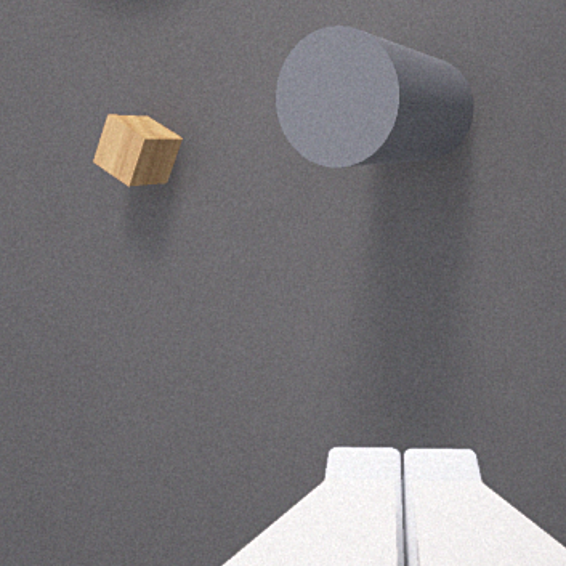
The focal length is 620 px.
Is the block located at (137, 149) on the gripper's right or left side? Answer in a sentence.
Compared with the jaws, the block located at (137, 149) is off to the left.
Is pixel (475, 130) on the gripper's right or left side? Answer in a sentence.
Compared with the jaws, pixel (475, 130) is off to the right.
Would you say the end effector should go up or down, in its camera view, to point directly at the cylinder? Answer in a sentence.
From the wrist cam's viewpoint, getting the tool on the cylinder means going up.
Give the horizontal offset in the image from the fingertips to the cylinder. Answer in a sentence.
The TCP must translate sideways to align with the cylinder, by 0.3 inches left.
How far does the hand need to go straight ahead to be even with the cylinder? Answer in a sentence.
To be level with the cylinder, the gripper must still advance 4.4 inches.
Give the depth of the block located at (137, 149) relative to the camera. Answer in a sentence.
The block located at (137, 149) appears at a camera distance of 11.2 inches.
